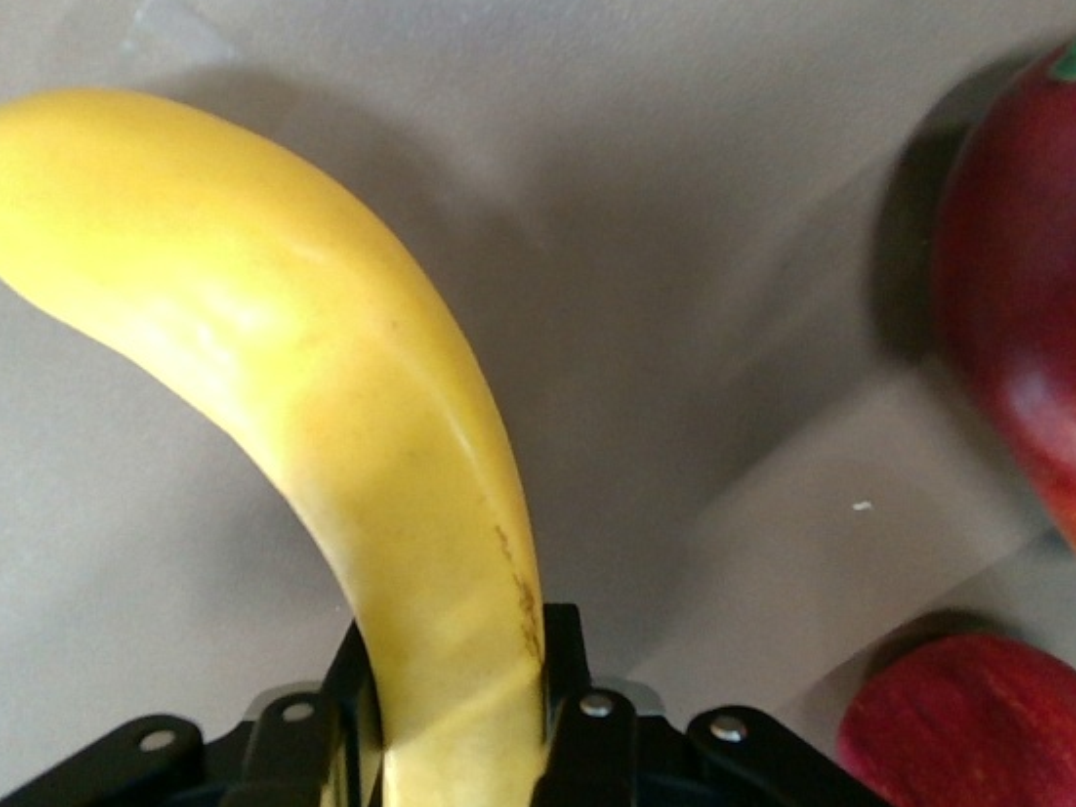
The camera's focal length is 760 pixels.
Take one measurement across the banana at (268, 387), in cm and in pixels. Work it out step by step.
Real size ≈ 12.1 cm
Edges: (18, 99), (542, 703)
Size in the image = √((542 − 18)² + (703 − 99)²) = 800 px
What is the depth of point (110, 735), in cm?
11.0
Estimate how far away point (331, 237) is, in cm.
9.9
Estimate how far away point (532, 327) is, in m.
0.157
